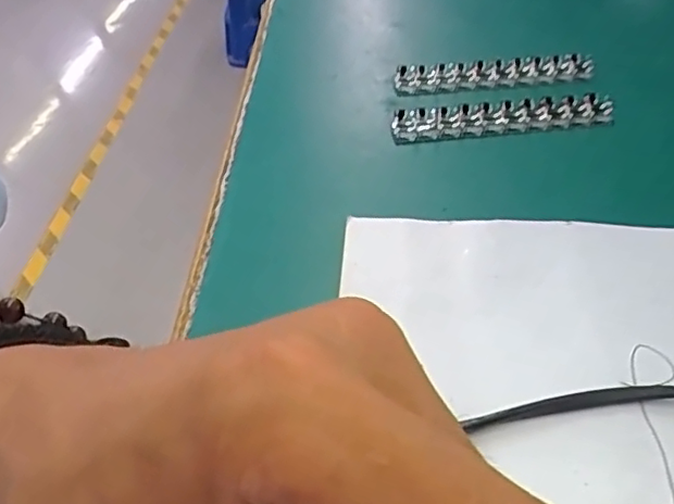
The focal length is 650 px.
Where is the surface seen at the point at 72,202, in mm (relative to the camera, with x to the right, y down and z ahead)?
(-628, -117, 1551)

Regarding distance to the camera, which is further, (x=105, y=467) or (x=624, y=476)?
(x=624, y=476)

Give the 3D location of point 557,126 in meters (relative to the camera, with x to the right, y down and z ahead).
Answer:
(0.110, -0.063, 0.327)

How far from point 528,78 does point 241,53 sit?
5.522ft

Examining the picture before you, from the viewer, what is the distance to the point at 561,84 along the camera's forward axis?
1.173 ft

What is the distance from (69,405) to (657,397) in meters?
0.164

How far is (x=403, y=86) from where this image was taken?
363 millimetres

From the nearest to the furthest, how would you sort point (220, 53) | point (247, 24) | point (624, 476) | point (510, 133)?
1. point (624, 476)
2. point (510, 133)
3. point (247, 24)
4. point (220, 53)

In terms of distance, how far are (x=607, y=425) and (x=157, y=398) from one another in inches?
5.36

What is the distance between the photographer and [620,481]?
178mm

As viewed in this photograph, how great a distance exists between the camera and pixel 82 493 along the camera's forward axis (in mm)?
122

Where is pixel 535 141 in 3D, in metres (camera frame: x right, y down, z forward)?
(0.100, -0.056, 0.331)

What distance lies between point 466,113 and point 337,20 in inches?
7.45

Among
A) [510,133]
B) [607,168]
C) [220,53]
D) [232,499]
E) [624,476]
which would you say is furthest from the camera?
[220,53]

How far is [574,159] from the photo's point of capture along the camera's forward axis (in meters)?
0.347

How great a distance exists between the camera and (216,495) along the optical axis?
0.101m

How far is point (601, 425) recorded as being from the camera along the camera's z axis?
0.191 metres

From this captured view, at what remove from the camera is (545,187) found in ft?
1.220

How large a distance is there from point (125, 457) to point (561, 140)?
11.03 inches

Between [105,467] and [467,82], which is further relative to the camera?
[467,82]

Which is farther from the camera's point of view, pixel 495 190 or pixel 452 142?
pixel 495 190

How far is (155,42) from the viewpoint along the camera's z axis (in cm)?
217.2
